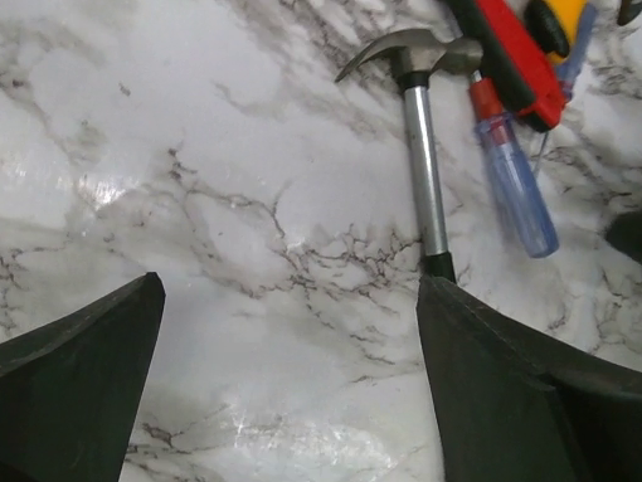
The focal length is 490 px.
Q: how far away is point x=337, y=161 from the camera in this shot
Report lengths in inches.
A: The depth is 9.8 inches.
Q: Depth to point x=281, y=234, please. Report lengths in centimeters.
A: That's 23.7 centimeters.
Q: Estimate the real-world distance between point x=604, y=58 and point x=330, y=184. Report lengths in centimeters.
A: Somewhere around 22.4 centimeters.
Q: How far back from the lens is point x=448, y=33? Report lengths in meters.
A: Looks like 0.279 meters.
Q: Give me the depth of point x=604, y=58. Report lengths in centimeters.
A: 32.8 centimeters or so.
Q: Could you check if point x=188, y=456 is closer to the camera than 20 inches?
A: Yep
